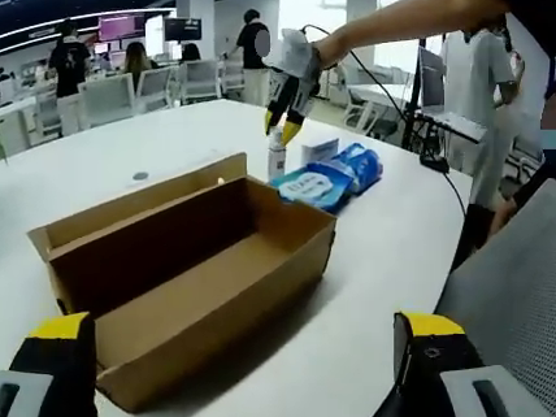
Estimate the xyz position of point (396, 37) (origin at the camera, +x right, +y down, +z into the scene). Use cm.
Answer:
(19.9, -26.7, 34.7)

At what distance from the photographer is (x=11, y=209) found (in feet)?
1.297

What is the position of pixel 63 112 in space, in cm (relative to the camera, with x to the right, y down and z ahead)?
(-200.3, -89.8, 188.3)

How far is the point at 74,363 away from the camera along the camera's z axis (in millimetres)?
58

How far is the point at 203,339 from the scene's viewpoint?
19.9cm

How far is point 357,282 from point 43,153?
97.8cm

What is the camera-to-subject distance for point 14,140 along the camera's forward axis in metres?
1.791

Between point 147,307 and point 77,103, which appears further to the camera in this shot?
point 77,103

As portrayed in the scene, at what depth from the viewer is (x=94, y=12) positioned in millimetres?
4005

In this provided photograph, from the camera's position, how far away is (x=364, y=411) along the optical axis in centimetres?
20.2

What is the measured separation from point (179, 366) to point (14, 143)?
3.174 m

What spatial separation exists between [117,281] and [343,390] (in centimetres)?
27.5

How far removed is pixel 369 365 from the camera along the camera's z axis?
0.808ft

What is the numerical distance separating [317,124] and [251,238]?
685 millimetres

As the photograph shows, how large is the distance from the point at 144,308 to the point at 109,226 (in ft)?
0.548

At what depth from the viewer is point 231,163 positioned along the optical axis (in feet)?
1.369

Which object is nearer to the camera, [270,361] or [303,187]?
[270,361]

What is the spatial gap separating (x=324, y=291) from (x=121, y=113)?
7.252 ft

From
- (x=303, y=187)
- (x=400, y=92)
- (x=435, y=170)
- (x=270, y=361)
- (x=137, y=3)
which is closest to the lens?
(x=270, y=361)

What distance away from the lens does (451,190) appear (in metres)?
0.600

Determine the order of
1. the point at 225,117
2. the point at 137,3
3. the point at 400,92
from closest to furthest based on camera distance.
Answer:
the point at 225,117 → the point at 400,92 → the point at 137,3

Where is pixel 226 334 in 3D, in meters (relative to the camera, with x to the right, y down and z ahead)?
(-0.043, 0.113, 0.224)

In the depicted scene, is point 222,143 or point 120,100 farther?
point 120,100
